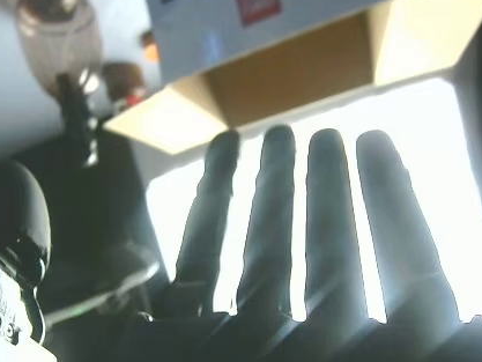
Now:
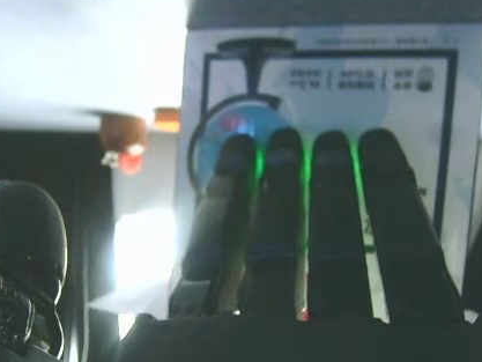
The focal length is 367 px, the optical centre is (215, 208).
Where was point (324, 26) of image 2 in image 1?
out of view
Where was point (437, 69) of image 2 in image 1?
out of view
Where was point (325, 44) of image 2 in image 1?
out of view
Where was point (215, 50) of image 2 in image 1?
out of view
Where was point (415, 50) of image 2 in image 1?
out of view
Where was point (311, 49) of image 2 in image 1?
out of view
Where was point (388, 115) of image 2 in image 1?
out of view
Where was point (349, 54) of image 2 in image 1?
out of view
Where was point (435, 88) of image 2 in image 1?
out of view
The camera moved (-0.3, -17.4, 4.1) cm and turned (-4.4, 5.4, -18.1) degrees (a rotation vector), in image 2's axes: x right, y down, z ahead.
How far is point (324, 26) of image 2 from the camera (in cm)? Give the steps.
Match in image 1: out of view, so can't triangulate
Estimated depth ≈ 17.4 cm
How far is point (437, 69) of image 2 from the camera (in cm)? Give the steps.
Match in image 1: out of view, so can't triangulate
Estimated depth ≈ 16.2 cm
